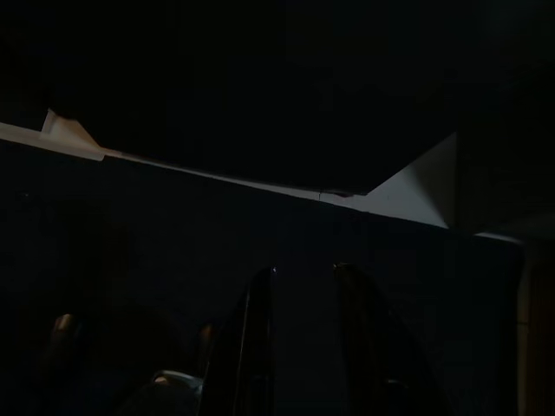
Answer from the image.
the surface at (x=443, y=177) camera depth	29 inches
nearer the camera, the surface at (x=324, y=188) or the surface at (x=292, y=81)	The surface at (x=292, y=81)
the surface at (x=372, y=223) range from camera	27 inches
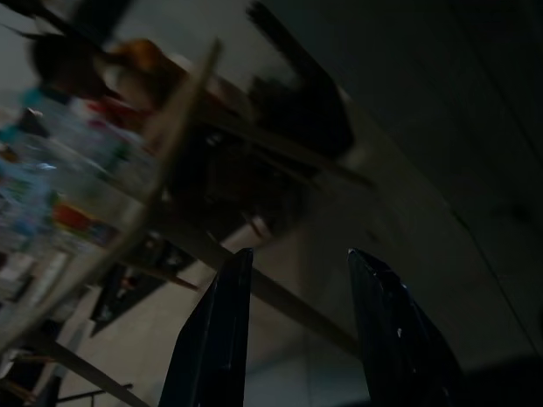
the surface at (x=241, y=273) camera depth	3 inches
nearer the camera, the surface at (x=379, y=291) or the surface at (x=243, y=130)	The surface at (x=379, y=291)
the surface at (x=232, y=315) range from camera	3 inches
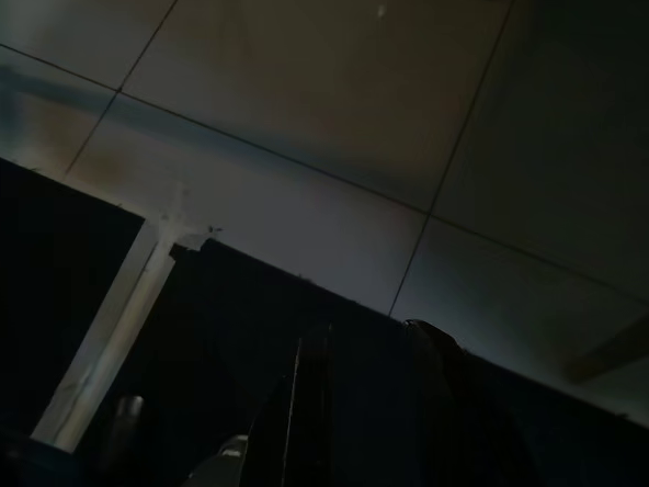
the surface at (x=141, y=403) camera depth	22 inches
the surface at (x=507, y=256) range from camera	24 inches
